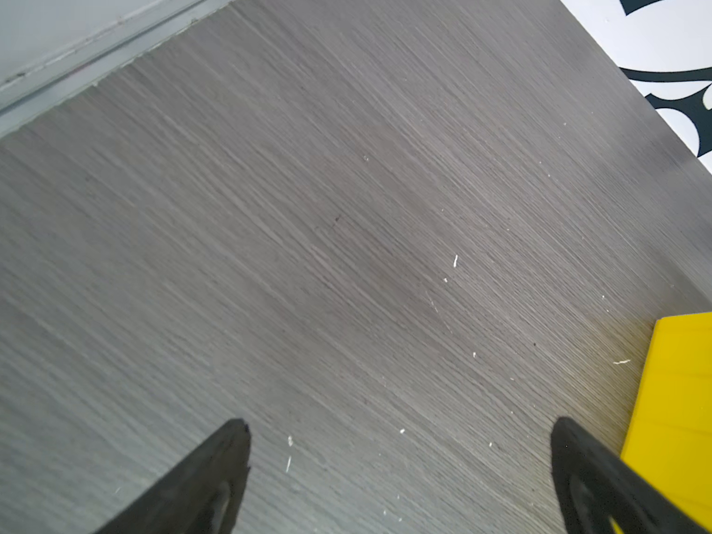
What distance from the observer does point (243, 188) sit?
214 mm

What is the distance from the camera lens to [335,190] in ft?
0.757

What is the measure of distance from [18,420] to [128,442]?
1.78 inches

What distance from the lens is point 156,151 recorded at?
0.207m

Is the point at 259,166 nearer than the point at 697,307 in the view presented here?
Yes

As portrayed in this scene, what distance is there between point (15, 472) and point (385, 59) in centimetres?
33.5

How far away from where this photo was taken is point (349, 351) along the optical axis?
0.204 meters

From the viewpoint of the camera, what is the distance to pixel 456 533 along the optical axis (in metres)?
0.194

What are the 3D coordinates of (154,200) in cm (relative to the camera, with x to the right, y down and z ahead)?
(-11.7, -3.7, 19.9)

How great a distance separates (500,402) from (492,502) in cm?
6.0

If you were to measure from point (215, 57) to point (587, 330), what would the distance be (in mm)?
363

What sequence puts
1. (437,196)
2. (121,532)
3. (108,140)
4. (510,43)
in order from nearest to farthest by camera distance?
(121,532)
(108,140)
(437,196)
(510,43)

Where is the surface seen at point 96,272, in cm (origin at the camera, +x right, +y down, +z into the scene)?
(-13.7, 0.3, 18.3)

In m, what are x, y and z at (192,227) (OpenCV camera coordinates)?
(-0.097, -0.022, 0.200)

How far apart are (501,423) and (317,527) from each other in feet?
0.448

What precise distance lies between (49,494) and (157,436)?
0.139 feet

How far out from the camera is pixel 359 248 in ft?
0.733

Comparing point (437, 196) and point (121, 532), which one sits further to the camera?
point (437, 196)

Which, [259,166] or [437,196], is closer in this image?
[259,166]

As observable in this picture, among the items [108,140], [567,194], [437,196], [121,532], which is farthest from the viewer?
[567,194]

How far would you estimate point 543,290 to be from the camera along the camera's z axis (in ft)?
0.849

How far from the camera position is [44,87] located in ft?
0.663

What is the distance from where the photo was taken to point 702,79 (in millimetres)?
359
